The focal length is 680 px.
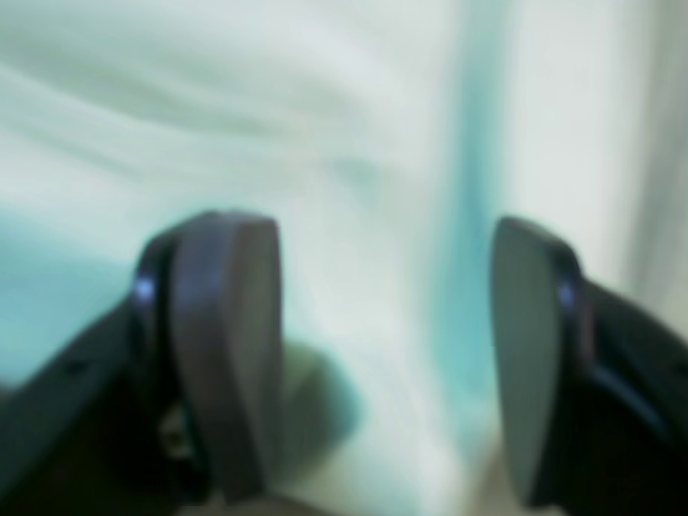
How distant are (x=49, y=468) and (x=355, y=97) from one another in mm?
115

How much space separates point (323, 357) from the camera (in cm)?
15.8

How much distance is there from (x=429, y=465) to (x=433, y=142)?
3.05 inches

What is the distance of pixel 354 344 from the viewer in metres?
0.159

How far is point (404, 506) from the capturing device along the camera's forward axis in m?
0.159

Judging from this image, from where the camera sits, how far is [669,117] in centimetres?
18.1

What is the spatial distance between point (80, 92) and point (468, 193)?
89mm

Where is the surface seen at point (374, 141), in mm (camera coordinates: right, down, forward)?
(8, -27, 163)

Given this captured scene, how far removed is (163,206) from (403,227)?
54mm

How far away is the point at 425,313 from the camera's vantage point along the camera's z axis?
0.162 metres

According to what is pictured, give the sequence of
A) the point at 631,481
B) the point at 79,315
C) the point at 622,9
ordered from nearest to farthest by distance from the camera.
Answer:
the point at 631,481
the point at 79,315
the point at 622,9

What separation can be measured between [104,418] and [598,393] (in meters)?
0.058

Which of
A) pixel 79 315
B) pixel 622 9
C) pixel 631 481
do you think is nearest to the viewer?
pixel 631 481

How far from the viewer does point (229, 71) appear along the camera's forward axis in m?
0.157

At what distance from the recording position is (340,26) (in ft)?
0.534

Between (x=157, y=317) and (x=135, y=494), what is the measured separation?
0.023 meters

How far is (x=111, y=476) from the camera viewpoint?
0.079 metres

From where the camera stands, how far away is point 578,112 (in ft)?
0.570

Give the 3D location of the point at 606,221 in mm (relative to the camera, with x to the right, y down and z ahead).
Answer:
(68, -9, 174)

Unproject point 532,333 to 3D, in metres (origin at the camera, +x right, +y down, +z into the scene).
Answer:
(0.027, 0.011, 0.094)

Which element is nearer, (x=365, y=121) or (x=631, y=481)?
(x=631, y=481)

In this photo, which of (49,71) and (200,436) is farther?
(49,71)

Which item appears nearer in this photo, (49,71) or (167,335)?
(167,335)
